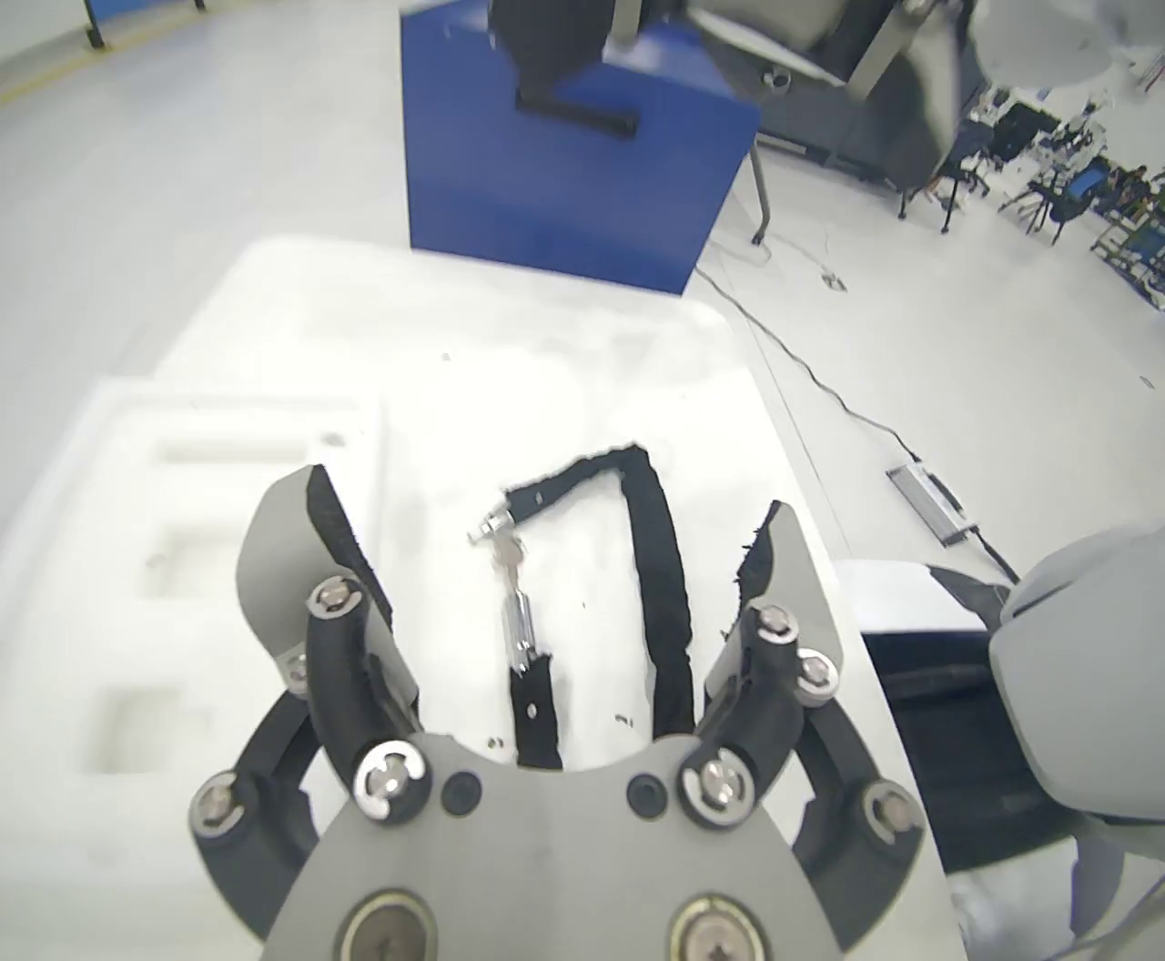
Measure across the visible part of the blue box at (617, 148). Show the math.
Real span ≈ 40.4 cm
Endpoints: (403, 111), (737, 170)
Span in the image = √((737 - 403)² + (170 - 111)²) = 339 px
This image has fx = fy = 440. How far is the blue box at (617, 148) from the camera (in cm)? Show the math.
Distance from the camera = focal length × real span / span in the image = 440 × 40.4 / 339 = 52.4 cm
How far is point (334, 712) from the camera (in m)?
0.067
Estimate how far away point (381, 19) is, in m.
3.489
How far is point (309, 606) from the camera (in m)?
0.083
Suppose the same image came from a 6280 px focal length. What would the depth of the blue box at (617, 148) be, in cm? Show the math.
Distance from the camera = focal length × real span / span in the image = 6280 × 40.4 / 339 = 748.4 cm
